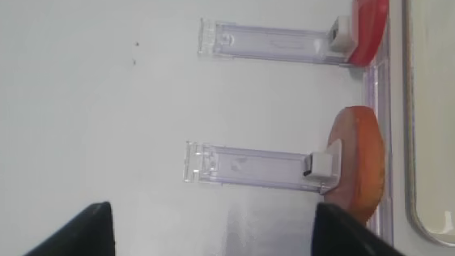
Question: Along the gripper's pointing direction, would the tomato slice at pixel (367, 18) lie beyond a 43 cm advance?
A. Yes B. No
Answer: B. No

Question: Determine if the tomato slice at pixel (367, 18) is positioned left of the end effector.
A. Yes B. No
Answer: B. No

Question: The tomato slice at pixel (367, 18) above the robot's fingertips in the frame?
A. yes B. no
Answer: A. yes

